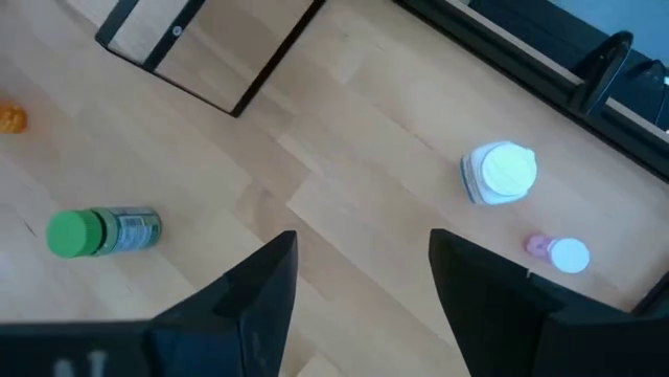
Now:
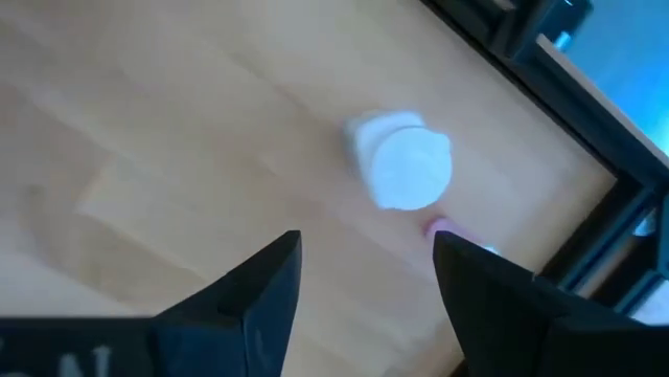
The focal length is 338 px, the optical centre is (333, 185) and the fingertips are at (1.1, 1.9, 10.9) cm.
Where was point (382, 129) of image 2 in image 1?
[485, 149]
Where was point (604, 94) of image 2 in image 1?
out of view
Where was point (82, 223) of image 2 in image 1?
[287, 215]
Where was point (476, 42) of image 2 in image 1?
[559, 107]
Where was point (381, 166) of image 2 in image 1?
[484, 174]
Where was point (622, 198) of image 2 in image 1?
out of view
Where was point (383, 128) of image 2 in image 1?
[486, 148]
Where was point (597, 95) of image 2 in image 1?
out of view
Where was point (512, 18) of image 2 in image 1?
[584, 89]
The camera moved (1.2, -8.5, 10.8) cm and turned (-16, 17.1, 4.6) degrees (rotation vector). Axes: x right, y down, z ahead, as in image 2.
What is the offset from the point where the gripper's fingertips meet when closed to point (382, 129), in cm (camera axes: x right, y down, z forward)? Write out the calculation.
In image 1: (485, 149)
Lens distortion: small
Corrected for the turn = (485, 149) rotated by (16, -17.1, -4.6) degrees = (374, 47)
Shift in y = 47 - 129 = -82 px
Pixels from centre = 47 - 185 = -138 px
Depth = (focal length * move down - pixels from centre * move ahead) / shift = (338 * (-8.5) - (-138) * 10.8) / (-82) = (-2873 - (-1490.4)) / (-82) = -1382.6 / (-82) = 16.9 cm
Right of the camera = (x - centre x) * depth / focal length = (382 - 333) * 16.9 / 338 = 2.4 cm
Down from the camera = (y - centre y) * depth / focal length = (129 - 185) * 16.9 / 338 = -2.8 cm
Offset = (right, down, depth) - fingertips = (2.4, -2.8, 16.9) - (1.1, 1.9, 10.9) = (1.3, -4.7, 6.0) cm
Between the fingers? no
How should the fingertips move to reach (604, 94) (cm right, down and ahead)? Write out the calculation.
In image 1: out of view, so can't triangulate
Depth ~ 22.4 cm
Right of the camera ~ 18.3 cm
Down from the camera ~ -6.1 cm
Offset = (right, down, depth) - fingertips = (18.3, -6.1, 22.4) - (1.1, 1.9, 10.9) = (17.2, -8.0, 11.5) cm
Between the fingers? no
